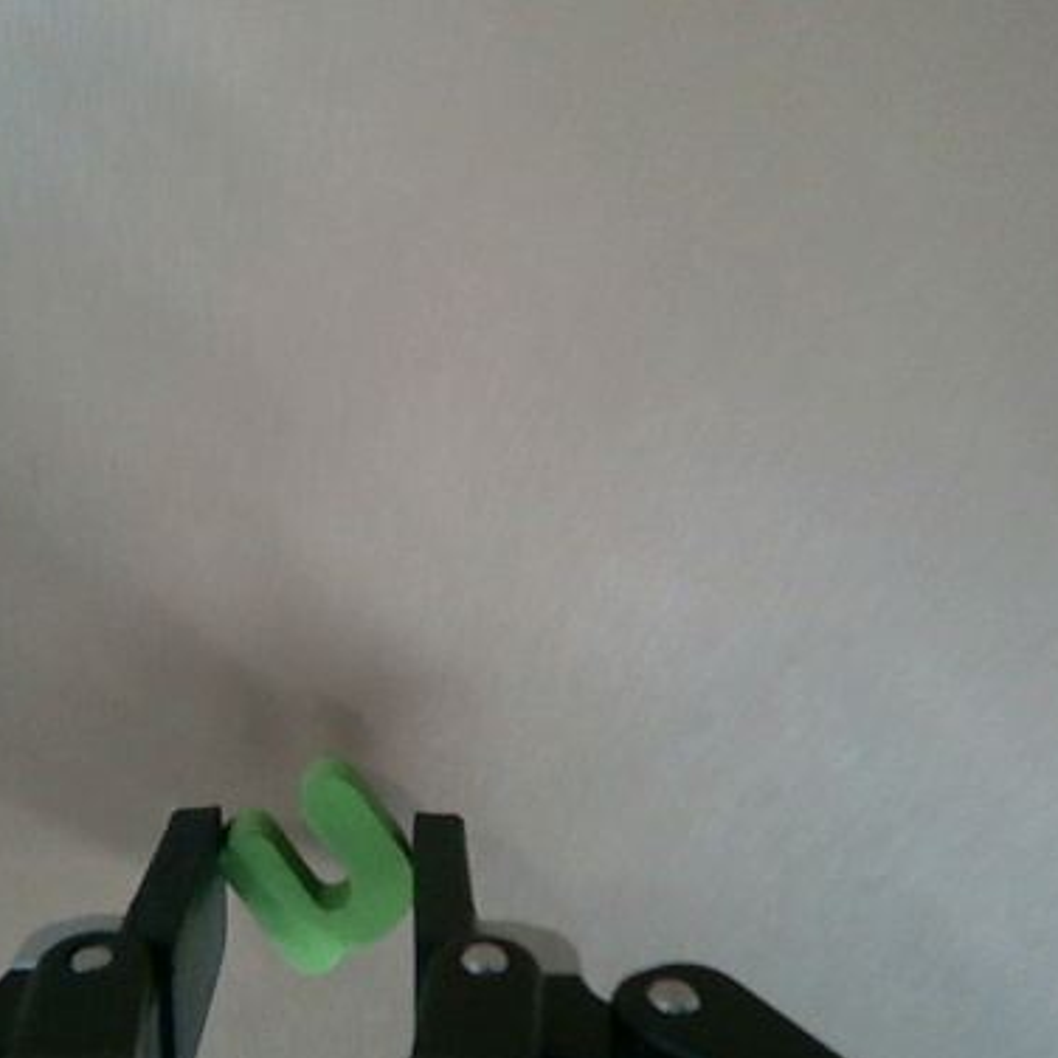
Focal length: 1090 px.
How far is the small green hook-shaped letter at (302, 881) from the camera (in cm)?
15.1
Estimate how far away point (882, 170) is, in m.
0.170
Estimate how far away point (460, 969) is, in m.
0.116
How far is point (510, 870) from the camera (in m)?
0.177
